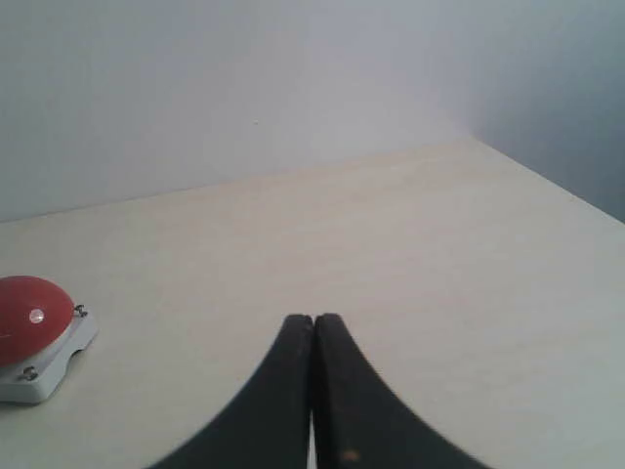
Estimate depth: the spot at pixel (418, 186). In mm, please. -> Its depth is about 607mm.
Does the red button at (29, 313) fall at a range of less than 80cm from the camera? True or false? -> true
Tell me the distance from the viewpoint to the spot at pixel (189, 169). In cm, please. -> 65.0cm, roughly.
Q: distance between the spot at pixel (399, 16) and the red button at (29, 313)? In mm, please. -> Estimated: 516mm.
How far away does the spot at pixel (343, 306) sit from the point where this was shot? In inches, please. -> Maybe 16.6in.
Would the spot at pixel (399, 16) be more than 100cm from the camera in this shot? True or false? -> false
